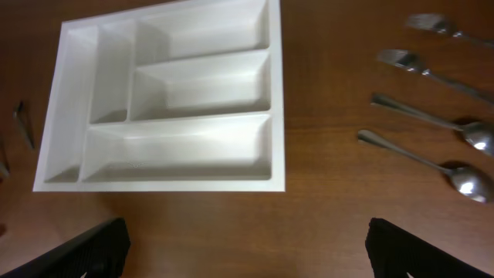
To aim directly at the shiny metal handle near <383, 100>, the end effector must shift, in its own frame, down.
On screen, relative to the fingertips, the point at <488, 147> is higher.
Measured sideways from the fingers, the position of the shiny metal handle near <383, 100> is 21.1 centimeters right.
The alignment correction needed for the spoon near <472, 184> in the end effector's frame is 30.1 centimeters right and 12.1 centimeters down.
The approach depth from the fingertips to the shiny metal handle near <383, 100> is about 30.2 centimeters.
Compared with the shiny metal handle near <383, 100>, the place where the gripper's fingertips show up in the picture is lower.
